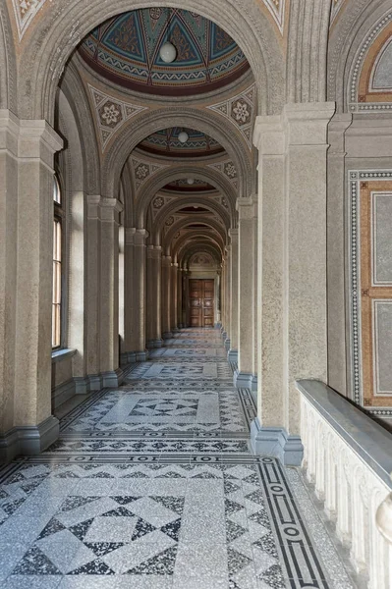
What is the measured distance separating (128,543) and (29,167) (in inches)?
152

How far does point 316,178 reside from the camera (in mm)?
4254

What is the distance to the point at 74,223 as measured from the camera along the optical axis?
7684 mm

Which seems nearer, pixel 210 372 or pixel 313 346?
pixel 313 346

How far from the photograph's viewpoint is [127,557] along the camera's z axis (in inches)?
105

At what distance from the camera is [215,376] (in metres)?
9.50

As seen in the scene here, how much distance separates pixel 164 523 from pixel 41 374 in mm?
2339

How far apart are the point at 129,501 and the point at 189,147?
33.2 feet

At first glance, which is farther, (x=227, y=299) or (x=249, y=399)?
(x=227, y=299)

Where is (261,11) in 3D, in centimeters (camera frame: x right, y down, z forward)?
(72, -312, 449)

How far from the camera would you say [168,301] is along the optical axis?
19.6 m

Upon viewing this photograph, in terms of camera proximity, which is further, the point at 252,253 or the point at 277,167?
the point at 252,253

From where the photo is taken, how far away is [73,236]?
25.2 ft

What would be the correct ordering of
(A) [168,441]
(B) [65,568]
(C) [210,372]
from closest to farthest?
1. (B) [65,568]
2. (A) [168,441]
3. (C) [210,372]

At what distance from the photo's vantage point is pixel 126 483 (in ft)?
12.4

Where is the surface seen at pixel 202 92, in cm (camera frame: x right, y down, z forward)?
(14, -416, 841)

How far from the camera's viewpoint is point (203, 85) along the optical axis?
8.37 m

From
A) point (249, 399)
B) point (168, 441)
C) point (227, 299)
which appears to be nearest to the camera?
point (168, 441)

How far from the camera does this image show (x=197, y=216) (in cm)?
1898

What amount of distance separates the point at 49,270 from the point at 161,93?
5388 millimetres

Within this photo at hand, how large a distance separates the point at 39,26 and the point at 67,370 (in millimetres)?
5200

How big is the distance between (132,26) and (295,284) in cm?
636

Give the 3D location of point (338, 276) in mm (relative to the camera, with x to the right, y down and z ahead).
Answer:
(1623, -207, 4645)
